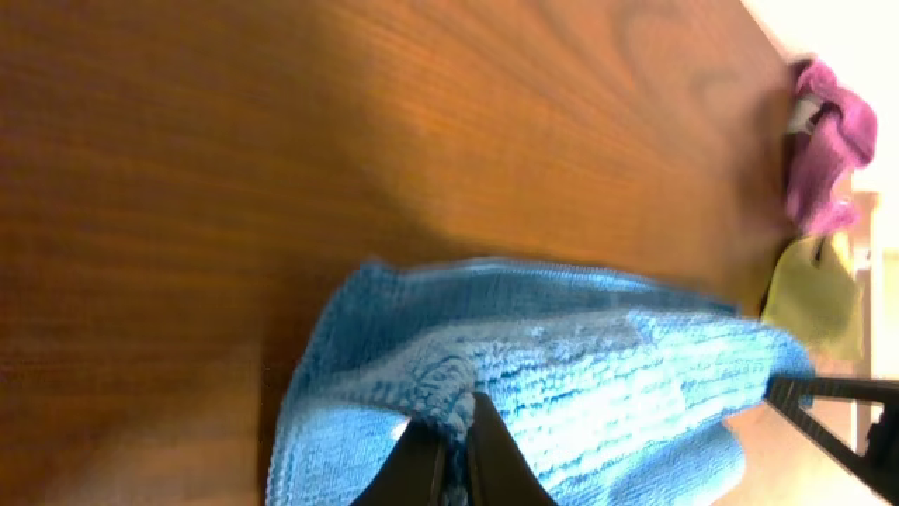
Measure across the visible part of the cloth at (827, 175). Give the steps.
Real size ~ 14.9 cm
Endpoints: (821, 233), (838, 85)
Size in the image = sqrt((838 - 821)**2 + (233 - 85)**2) = 149 px
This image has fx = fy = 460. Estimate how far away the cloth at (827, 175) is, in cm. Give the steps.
Depth = focal length * real size / size in the image = 460 * 14.9 / 149 = 46.0 cm
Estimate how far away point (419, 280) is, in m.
0.142
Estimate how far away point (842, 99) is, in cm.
44.4
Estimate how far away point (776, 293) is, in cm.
41.0
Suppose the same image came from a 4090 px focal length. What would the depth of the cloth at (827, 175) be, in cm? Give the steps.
Depth = focal length * real size / size in the image = 4090 * 14.9 / 149 = 409.0 cm
